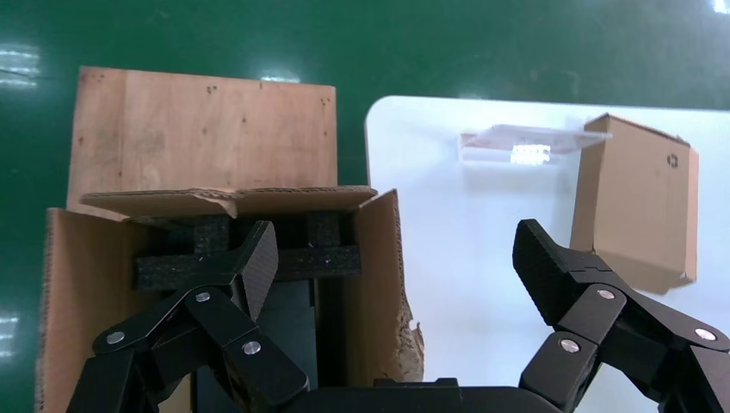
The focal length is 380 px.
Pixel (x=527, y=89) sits 68.1 centimeters from the camera.
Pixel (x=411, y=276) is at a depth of 55.7 centimeters.
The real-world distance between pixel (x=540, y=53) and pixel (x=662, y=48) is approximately 30.6 centimeters.
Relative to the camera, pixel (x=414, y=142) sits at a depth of 59.5 centimeters.
